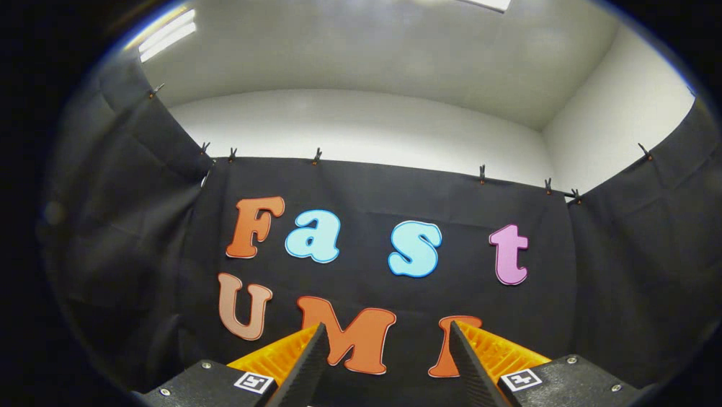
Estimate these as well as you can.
the black cloth wall at [380, 189] camera range:
95.7 cm
camera range to the surface at [195, 143]:
100.3 cm
camera proximity the surface at [479, 147] vs the surface at [361, 378]:
the surface at [361, 378]
closer one (the surface at [294, 317], the surface at [395, 172]):
the surface at [294, 317]
distance to the surface at [261, 98] minus distance to the surface at [501, 324]:
180.3 cm
